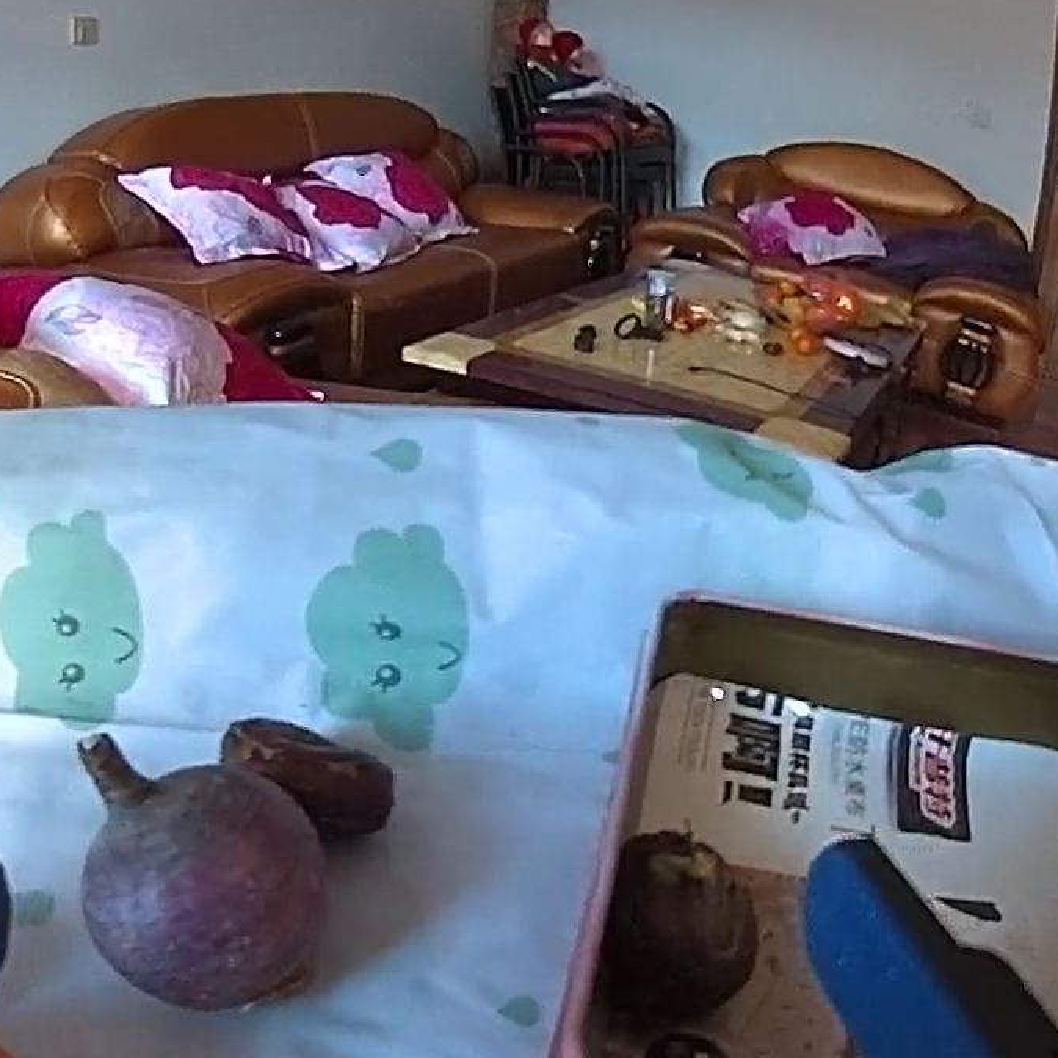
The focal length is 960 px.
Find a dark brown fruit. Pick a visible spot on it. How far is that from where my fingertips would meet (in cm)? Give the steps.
Where the fingertips would meet: at (399, 825), depth: about 13.1 cm
Dark brown fruit: at (337, 779), depth: about 20.9 cm
Ahead = object depth - fingertip depth = 20.9 - 13.1 = 7.8 cm
Right of the fingertips: about -1.4 cm
Down from the fingertips: about 1.0 cm
Total distance = sqrt(ahead^2 + right^2 + down^2) = sqrt(7.8^2 + (-1.4)^2 + 1.0^2) = 8.0 cm
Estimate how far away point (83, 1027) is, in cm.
17.2
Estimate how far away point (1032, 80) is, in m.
3.053
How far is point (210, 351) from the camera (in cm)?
134.3
